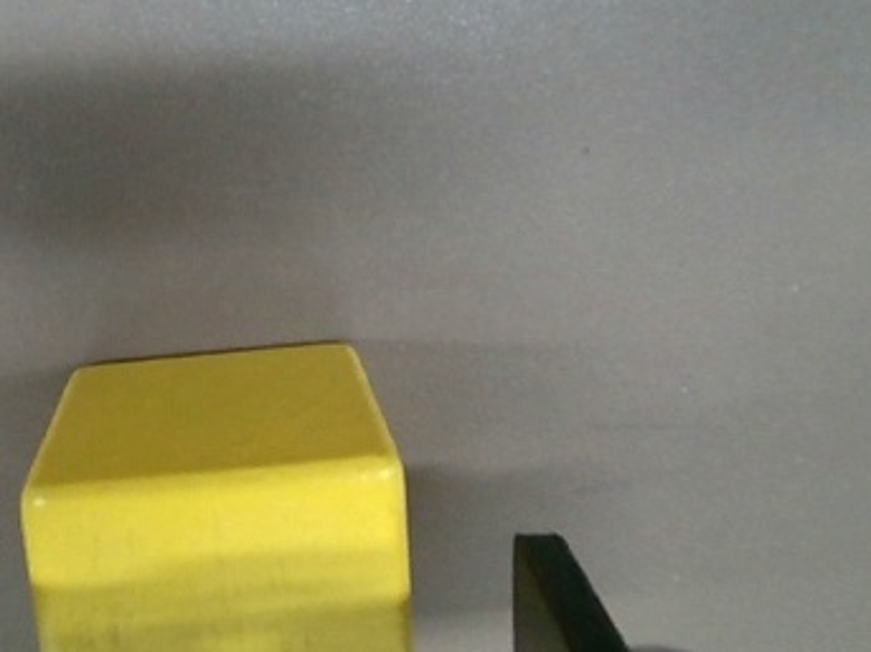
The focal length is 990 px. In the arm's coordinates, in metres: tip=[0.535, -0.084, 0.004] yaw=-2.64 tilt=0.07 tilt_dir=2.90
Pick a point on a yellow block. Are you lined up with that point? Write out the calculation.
Yellow block: pixel (214, 599)
Where the gripper would land: (225, 556)
Gap right in the picture ≈ -0.001 m
Gap up in the picture ≈ 0.015 m, after correcting for the viewing angle (in raw pixels, the point is below the landing spot)
Picture right, in the arm's axes = (cos(yaw), sin(yaw)) = (cos(-2.64), sin(-2.64)) = (-0.877, -0.481)
Picture up, in the arm's axes = (-sin(yaw), cos(yaw)) = (0.481, -0.877)
Move = gap right × picture right + gap up × picture up = -0.001 × (-0.877, -0.481) + 0.015 × (0.481, -0.877) = (0.008, -0.013) m
New position = tip + move = (0.535, -0.084) + (0.008, -0.013) = (0.543, -0.097) m
Distance to move = √(0.008² + (-0.013)²) = 0.015 m
Lined up (within 0.02 m)? 0.015 < 0.02, so yes
